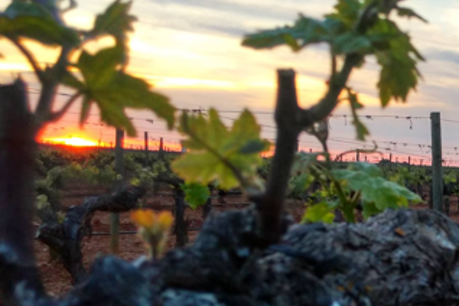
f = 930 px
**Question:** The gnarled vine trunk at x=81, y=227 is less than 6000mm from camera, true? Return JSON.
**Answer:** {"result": true}

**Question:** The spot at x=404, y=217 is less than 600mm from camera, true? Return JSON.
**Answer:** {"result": false}

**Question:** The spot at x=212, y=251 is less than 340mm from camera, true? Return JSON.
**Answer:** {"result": false}

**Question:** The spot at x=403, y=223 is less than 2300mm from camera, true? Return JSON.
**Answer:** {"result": true}

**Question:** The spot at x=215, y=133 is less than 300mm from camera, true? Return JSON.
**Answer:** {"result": false}

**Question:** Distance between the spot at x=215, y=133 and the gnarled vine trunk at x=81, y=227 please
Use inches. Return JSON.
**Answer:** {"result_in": 86.0}

